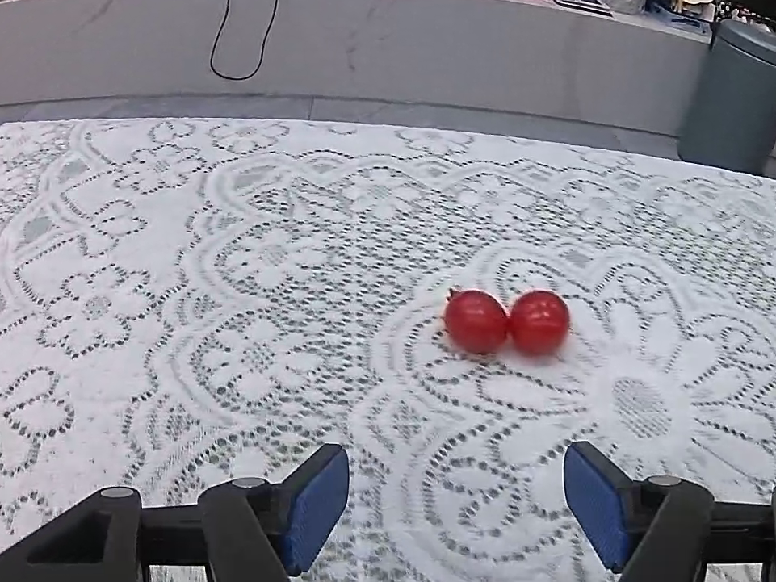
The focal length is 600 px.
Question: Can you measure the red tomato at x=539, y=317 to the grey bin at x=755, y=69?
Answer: about 133.1 centimeters

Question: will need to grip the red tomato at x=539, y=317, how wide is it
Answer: about 2.9 centimeters

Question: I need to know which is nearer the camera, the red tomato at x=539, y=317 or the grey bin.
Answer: the red tomato

